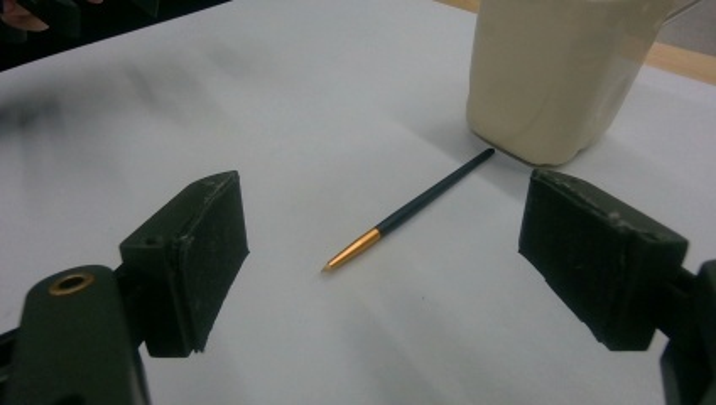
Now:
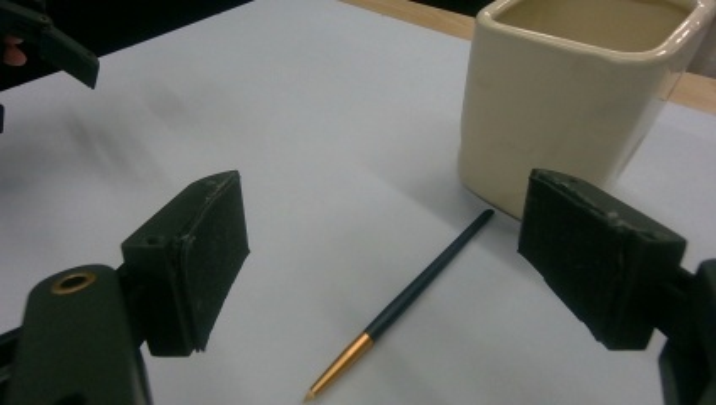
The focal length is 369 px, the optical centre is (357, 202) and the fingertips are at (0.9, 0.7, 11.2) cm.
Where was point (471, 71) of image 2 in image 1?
[479, 25]
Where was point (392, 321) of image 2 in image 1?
[399, 223]
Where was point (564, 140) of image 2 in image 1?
[553, 79]
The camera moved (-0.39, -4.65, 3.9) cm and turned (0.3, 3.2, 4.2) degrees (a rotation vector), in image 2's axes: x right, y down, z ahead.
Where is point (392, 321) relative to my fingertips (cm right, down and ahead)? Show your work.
Match in image 1: (399, 223)
Lens distortion: small
With the camera's turn undone = (399, 223) rotated by (-0.3, -3.2, -4.2) degrees = (380, 222)
Parallax in y = 222 - 321 = -99 px
Pixels from centre = 222 - 202 = 20 px
Depth = (focal length * move down - pixels from centre * move ahead) / parallax = (369 * (-4.65) - 20 * 3.9) / (-99) = (-1715.85 - 78) / (-99) = -1793.85 / (-99) = 18.1 cm
Right of the camera = (x - centre x) * depth / focal length = (392 - 357) * 18.1 / 369 = 1.7 cm
Down from the camera = (y - centre y) * depth / focal length = (321 - 202) * 18.1 / 369 = 5.8 cm
From the fingertips = (right, down, depth) - fingertips = (1.7, 5.8, 18.1) - (0.9, 0.7, 11.2) = (0.8, 5.1, 6.9) cm
If I closed now, would that point be between the fingertips? no
